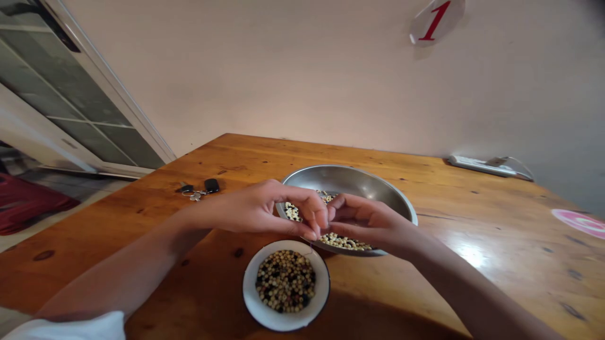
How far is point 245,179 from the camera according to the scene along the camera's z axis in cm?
40.6

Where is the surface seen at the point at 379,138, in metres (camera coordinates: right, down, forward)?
(0.342, -0.176, 0.610)

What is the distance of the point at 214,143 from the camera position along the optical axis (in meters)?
0.572

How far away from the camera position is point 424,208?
366mm

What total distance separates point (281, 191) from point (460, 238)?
0.424 m

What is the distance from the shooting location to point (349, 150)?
0.603m

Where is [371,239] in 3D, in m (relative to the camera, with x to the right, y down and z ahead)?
(0.072, 0.089, 0.142)

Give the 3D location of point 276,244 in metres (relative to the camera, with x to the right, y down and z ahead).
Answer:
(-0.031, 0.157, 0.235)

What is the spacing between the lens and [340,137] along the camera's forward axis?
0.622 metres

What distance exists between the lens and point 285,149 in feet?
1.902

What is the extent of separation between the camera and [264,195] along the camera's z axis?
0.129 metres

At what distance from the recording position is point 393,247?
134mm

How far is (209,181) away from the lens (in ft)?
1.265

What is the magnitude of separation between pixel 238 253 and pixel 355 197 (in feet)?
0.783

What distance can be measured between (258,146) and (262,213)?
1.648 ft

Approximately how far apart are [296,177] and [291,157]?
0.214 metres
